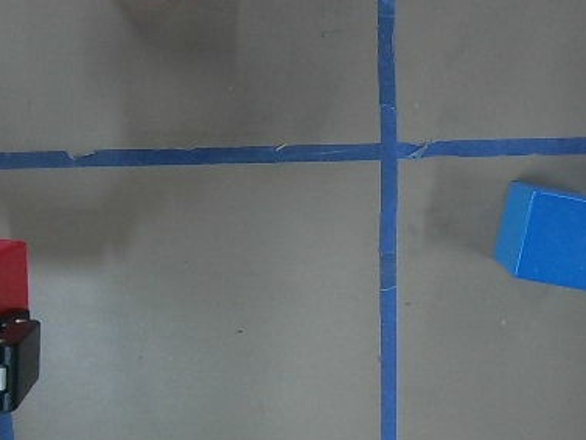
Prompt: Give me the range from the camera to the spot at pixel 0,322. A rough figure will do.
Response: It's roughly 34 cm from the lens.

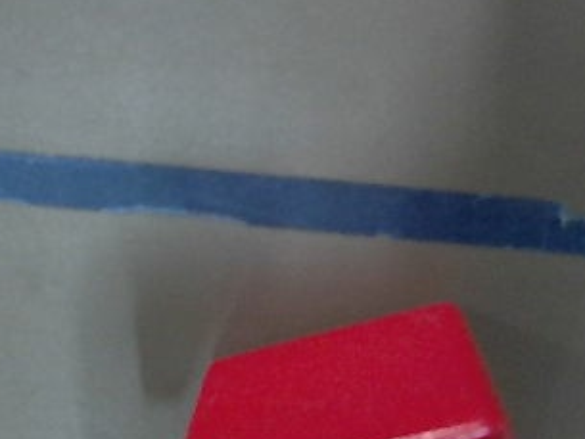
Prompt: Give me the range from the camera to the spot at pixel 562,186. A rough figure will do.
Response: It's roughly 16 cm from the lens.

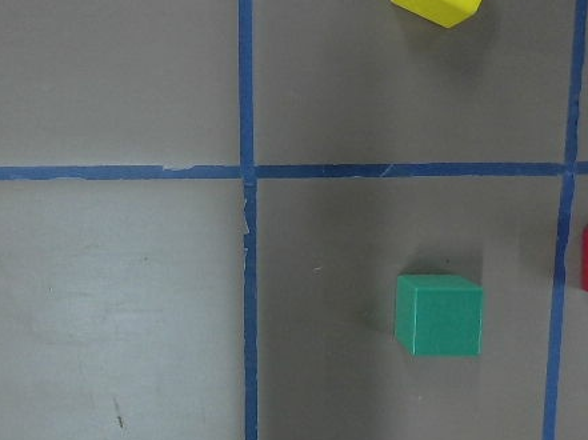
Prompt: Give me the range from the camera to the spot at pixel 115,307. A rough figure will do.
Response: It's roughly 46 cm from the lens.

